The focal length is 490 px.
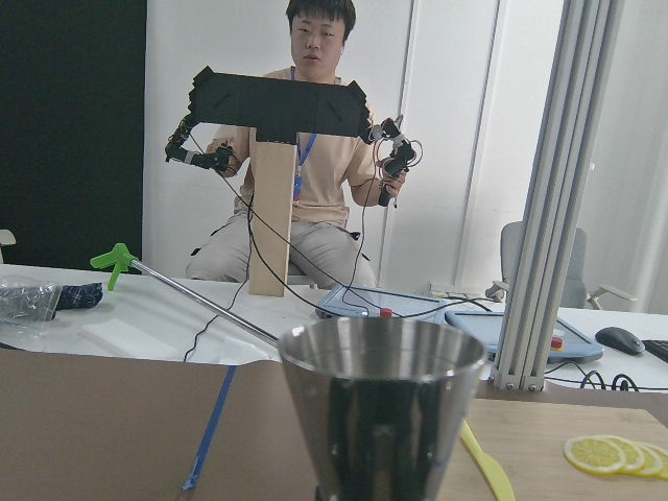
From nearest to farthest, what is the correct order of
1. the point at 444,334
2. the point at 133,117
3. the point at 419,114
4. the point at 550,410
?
the point at 444,334 < the point at 550,410 < the point at 133,117 < the point at 419,114

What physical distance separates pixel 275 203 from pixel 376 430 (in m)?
1.033

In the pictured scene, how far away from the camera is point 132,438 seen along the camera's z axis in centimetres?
49.9

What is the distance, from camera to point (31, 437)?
0.485m

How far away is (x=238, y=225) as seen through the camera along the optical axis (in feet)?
5.176

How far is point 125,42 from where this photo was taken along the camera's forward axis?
2208 millimetres

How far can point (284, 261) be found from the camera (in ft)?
4.122

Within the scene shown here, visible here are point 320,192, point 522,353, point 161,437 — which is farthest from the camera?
point 320,192

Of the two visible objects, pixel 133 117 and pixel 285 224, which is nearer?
pixel 285 224

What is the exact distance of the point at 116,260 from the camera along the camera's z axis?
1.196 metres

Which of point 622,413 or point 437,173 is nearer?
point 622,413

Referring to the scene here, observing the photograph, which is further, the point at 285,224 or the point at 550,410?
the point at 285,224

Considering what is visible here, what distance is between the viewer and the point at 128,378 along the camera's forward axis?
2.014 ft

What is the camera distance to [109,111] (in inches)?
89.29

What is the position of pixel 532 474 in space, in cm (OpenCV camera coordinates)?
(19.5, 21.7, 47.5)

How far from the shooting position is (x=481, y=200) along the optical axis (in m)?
2.593

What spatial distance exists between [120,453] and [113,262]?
821 mm

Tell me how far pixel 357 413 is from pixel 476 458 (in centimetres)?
31.7

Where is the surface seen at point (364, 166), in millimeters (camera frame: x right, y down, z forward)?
(107, -306, 1709)

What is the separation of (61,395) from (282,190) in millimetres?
754

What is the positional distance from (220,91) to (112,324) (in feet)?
1.918

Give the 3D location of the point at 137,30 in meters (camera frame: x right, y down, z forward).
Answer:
(-0.897, -1.012, 2.202)

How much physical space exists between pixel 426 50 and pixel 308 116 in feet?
4.867
